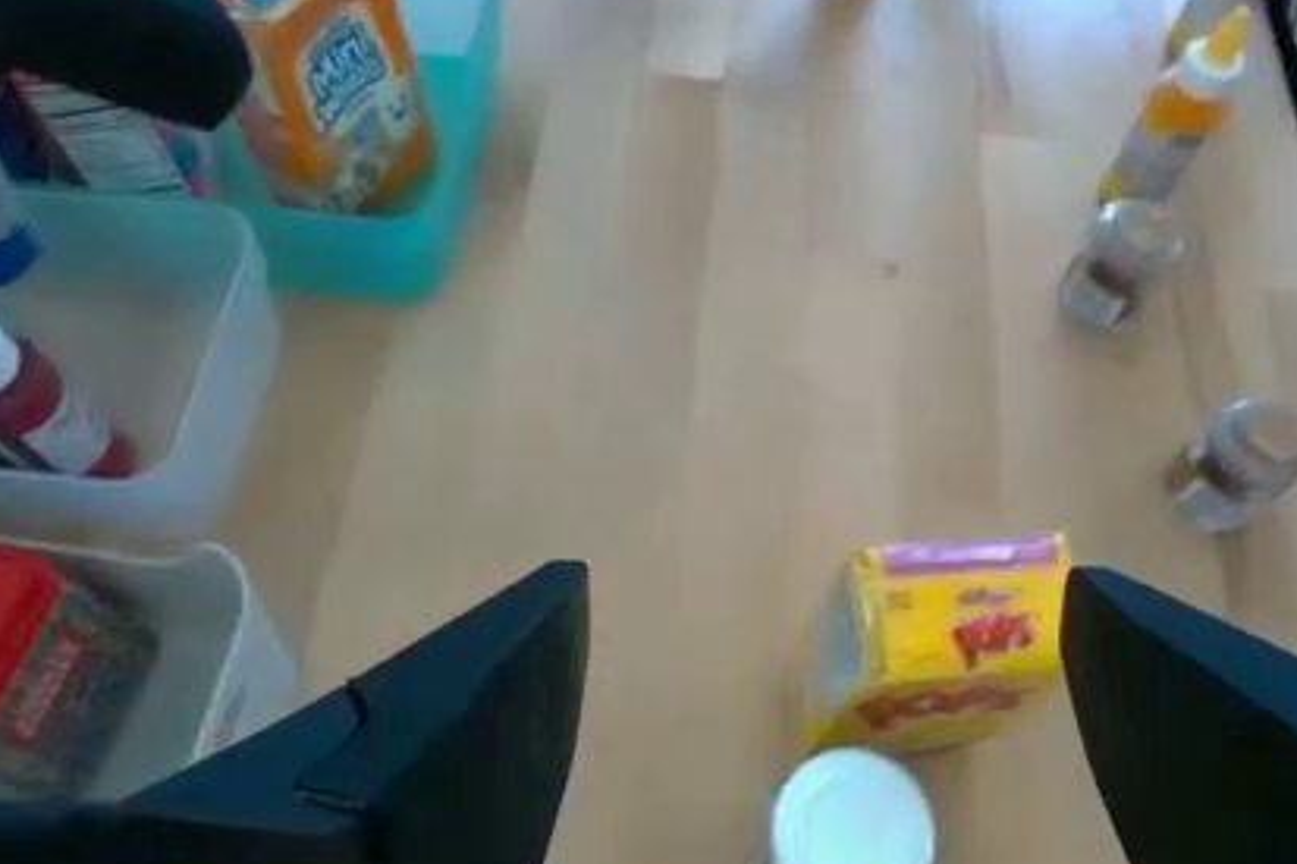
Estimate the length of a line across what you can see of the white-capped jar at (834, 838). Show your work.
True span ~ 4.5 cm
Edge pixels: (770, 829), (935, 853)
Span in pixels = sqrt((935 - 770)**2 + (853 - 829)**2) = 167 px
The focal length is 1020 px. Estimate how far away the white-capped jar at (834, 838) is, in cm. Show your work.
Distance from the camera = focal length * true span / span in pixels = 1020 * 4.5 / 167 = 27.5 cm
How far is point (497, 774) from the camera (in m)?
0.078
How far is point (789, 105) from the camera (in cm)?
55.5
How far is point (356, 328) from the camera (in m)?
0.466
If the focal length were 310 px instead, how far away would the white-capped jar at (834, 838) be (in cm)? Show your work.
Distance from the camera = focal length * true span / span in pixels = 310 * 4.5 / 167 = 8.4 cm
